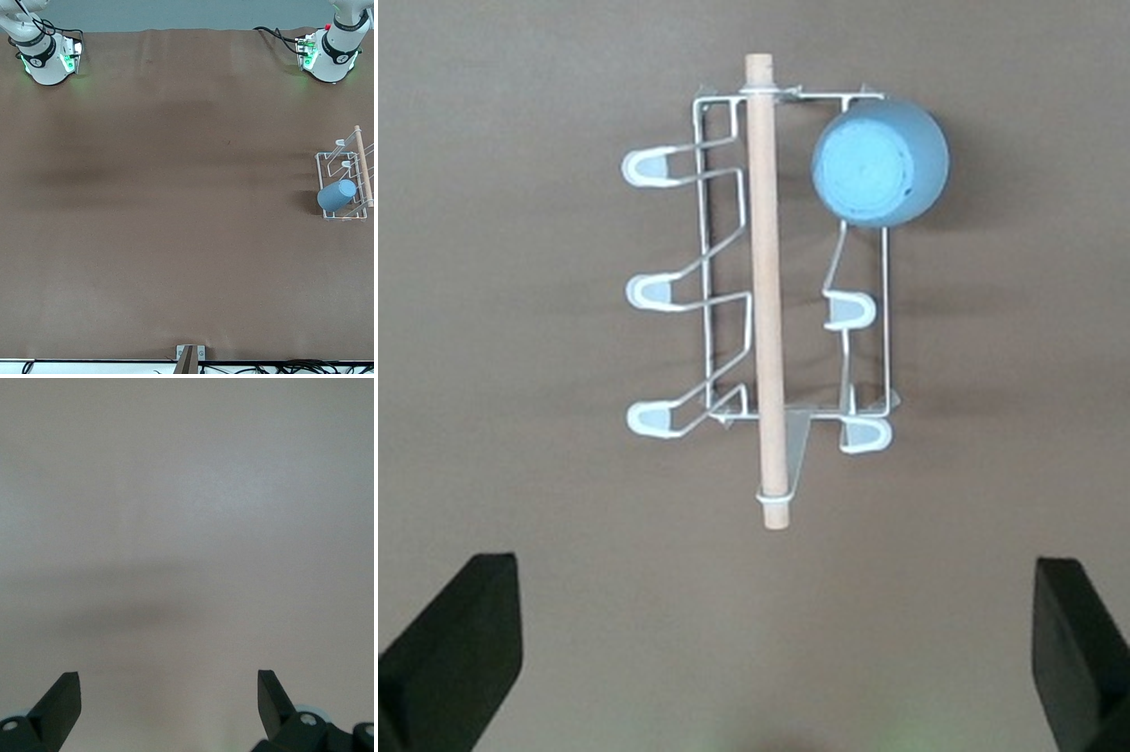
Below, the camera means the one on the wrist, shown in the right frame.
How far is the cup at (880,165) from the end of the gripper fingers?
0.311 m
